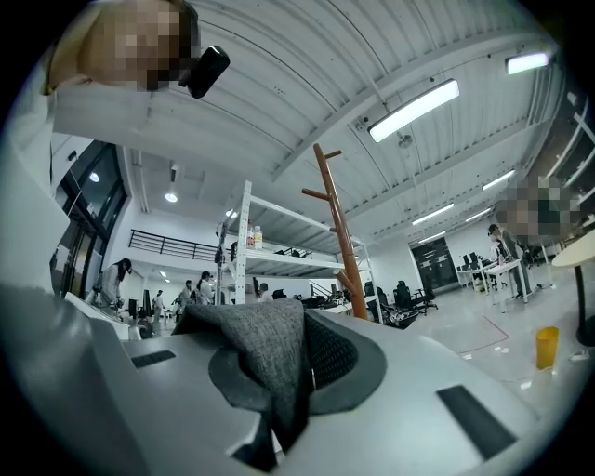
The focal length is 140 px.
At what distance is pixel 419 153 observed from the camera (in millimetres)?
1668

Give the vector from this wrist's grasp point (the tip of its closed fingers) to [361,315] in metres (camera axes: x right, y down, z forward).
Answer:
(0.143, 0.117, 0.164)

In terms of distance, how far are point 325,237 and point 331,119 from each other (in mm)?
1397

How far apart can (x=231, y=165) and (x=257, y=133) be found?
0.620 m

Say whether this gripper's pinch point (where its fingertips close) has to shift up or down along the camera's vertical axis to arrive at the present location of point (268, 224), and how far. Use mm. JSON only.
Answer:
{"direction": "up", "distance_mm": 184}

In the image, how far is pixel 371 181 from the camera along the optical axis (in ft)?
7.615

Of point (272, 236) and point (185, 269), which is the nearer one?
point (272, 236)

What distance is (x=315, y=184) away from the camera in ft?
7.611

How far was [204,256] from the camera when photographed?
14.499 feet

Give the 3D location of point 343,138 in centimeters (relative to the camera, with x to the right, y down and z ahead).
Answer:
(58.4, -130.4, 157.1)

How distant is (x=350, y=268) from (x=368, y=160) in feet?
7.358

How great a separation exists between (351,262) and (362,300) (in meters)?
0.092

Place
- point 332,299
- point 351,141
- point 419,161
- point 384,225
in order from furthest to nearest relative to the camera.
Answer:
1. point 384,225
2. point 419,161
3. point 351,141
4. point 332,299

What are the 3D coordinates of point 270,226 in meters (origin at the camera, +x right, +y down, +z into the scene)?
(-0.283, -0.116, 1.351)

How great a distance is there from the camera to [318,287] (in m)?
5.483

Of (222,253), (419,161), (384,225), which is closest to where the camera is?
(222,253)

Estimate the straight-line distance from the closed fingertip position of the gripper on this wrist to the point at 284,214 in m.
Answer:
1.082

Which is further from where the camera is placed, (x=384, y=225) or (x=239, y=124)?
(x=384, y=225)

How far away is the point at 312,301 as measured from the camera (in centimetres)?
138.6

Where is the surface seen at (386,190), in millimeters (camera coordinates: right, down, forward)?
(1801, -995, 2542)

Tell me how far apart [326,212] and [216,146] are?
2.454m

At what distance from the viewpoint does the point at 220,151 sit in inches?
59.24

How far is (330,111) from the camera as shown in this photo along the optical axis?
123.7cm

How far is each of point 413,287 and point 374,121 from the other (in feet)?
17.149

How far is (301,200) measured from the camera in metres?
2.672

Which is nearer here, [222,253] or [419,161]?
[222,253]

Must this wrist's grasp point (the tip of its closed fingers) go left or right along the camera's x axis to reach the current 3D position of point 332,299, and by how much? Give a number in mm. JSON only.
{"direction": "right", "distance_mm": 362}
